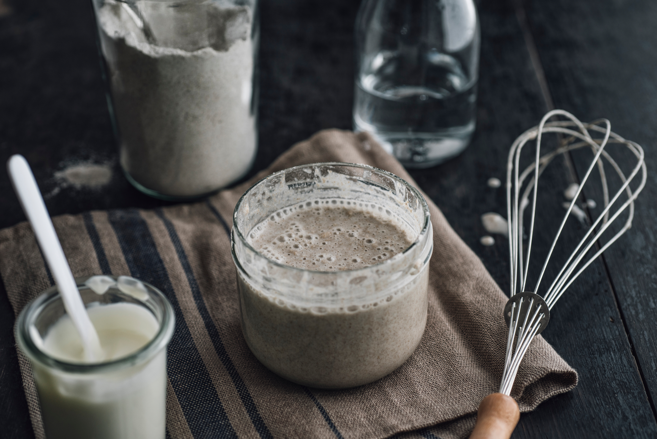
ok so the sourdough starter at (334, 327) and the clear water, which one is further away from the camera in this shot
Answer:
clear water
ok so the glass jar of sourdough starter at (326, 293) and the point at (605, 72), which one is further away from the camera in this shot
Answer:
point at (605, 72)
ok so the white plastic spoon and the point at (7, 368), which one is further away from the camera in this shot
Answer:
point at (7, 368)
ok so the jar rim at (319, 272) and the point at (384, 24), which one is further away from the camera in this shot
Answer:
point at (384, 24)
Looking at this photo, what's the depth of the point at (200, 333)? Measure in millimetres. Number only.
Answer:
544
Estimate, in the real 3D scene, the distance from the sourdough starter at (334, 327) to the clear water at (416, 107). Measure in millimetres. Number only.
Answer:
247
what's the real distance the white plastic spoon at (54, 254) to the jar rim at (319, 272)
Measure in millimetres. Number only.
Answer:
119
